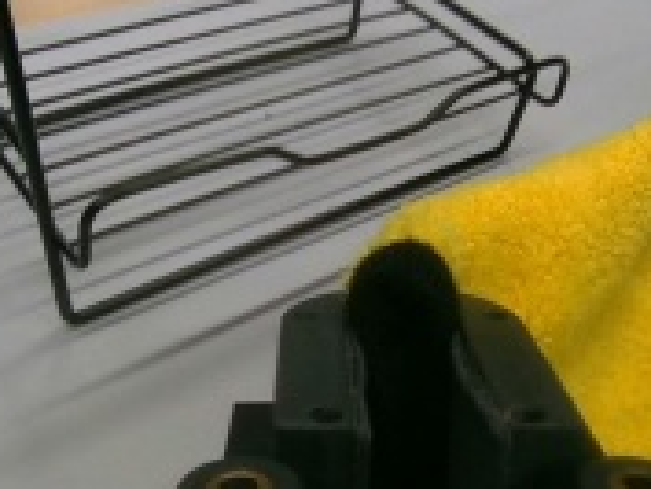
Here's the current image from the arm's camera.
Guess how far the spot at column 248, row 332 is from the lens.
255 mm.
Give an estimate of the distance between the spot at column 137, row 115 and the spot at column 413, row 181.
Roughly 118 mm in a straight line.
What's the range from the camera to the spot at column 413, row 181?
It's roughly 324 mm from the lens.
Straight-line distance, the spot at column 520, row 200 to the spot at column 248, row 332?
154 mm or so.
Estimate depth: the spot at column 255, row 262.
Close to 280 mm.
From the camera, how far is the spot at column 137, row 115?
It's roughly 337 mm from the lens.
Where along the depth axis is the spot at column 520, row 200, counting from the camera?
The depth is 115 mm.
The spot at column 189, row 446 or the spot at column 608, row 398, which one's closer?
The spot at column 608, row 398, by the look of it.
